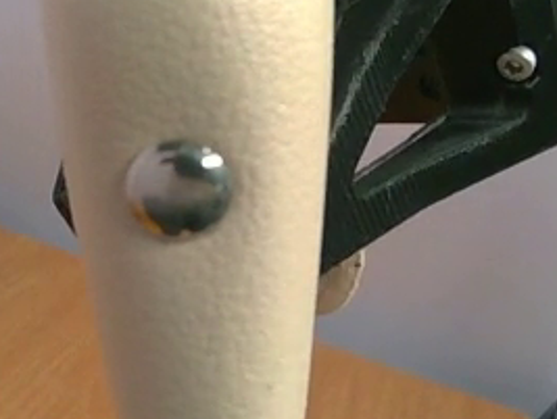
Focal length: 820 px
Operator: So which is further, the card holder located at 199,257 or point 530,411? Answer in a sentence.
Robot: Between the card holder located at 199,257 and point 530,411, the more distant from the lens is point 530,411.
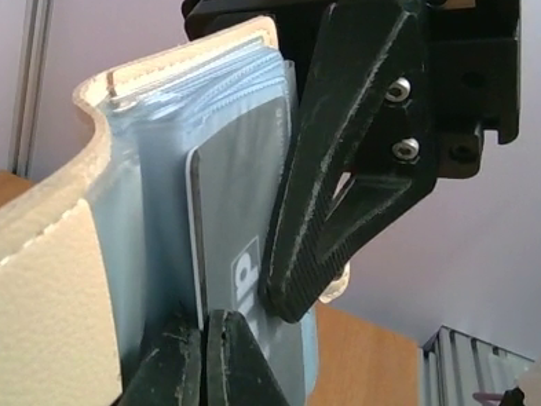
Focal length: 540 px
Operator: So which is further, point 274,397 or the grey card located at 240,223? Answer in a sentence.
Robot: Between point 274,397 and the grey card located at 240,223, the more distant from the lens is the grey card located at 240,223.
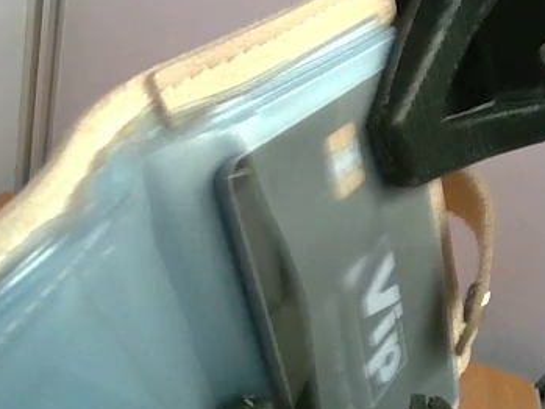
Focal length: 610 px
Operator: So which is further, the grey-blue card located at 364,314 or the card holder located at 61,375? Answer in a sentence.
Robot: Between the grey-blue card located at 364,314 and the card holder located at 61,375, the more distant from the lens is the grey-blue card.
